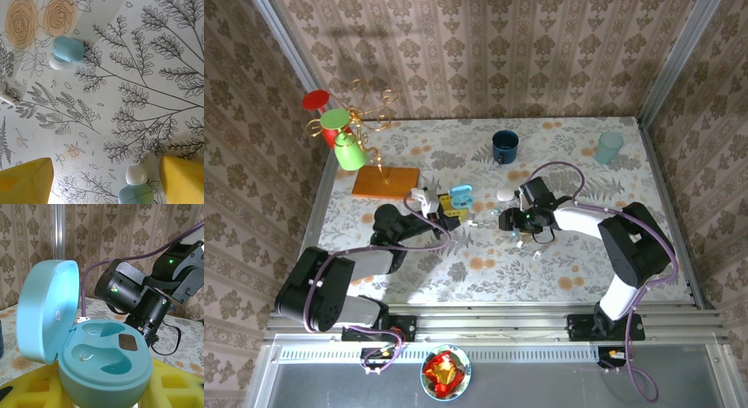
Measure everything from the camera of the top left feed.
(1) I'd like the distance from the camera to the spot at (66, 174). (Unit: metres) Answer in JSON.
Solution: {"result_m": 0.132}
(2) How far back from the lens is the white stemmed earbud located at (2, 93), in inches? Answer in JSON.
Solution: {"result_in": 5.9}
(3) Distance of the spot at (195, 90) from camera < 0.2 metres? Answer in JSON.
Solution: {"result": true}
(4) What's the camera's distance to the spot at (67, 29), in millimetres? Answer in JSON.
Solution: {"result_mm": 114}
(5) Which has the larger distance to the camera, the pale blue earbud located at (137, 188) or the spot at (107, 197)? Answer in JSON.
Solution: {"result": "spot at (107, 197)"}
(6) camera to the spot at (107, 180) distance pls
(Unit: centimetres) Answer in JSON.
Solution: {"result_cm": 11.3}
